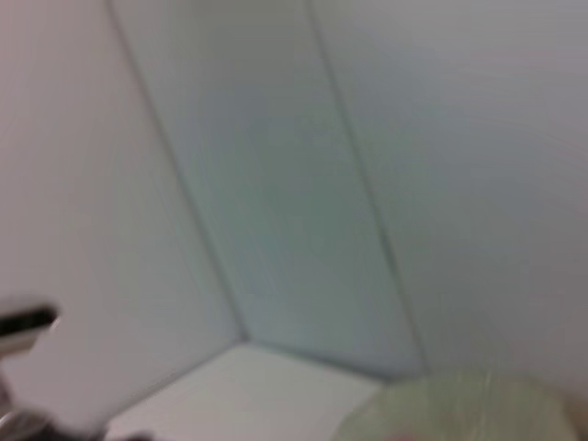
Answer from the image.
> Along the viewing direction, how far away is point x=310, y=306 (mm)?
797 mm
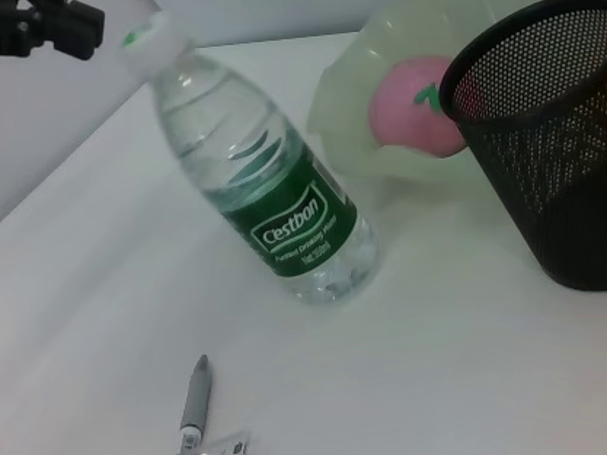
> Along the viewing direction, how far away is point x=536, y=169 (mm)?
351 mm
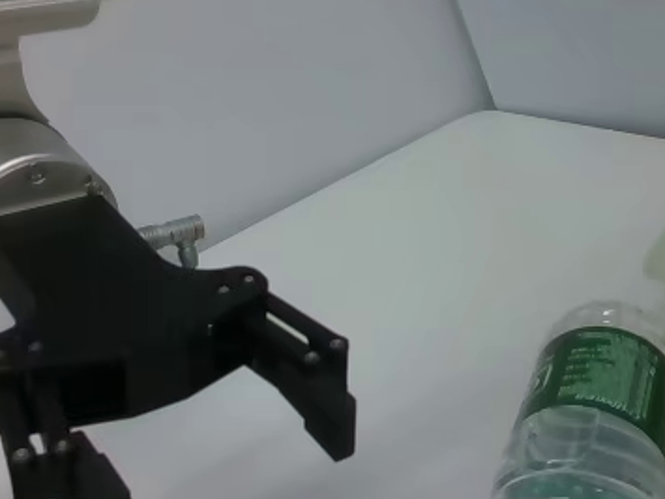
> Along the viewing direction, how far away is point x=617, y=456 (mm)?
389 mm
